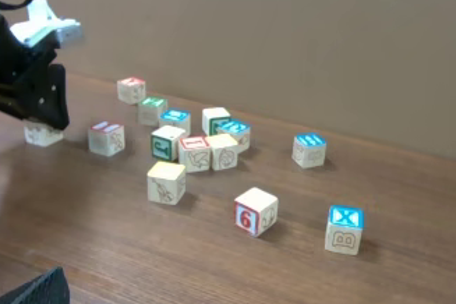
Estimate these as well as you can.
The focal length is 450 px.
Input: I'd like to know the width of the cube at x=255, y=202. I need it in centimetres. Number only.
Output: 3.7
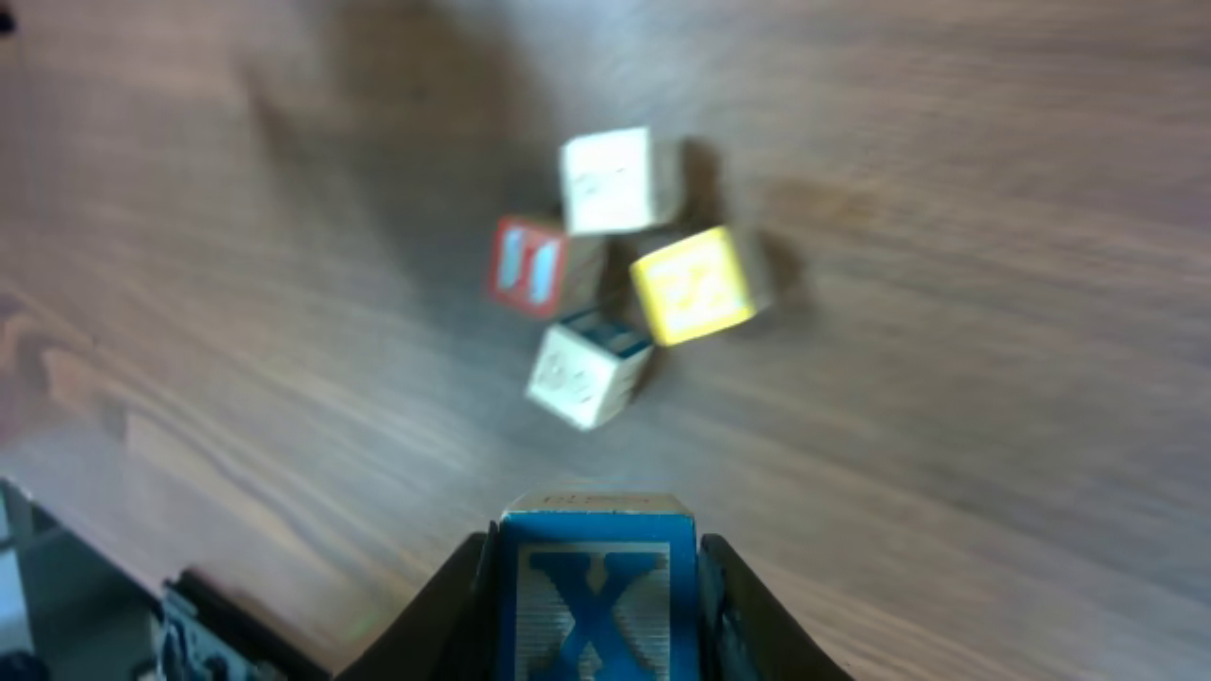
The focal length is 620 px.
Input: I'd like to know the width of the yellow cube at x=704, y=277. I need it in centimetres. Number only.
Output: 2.9
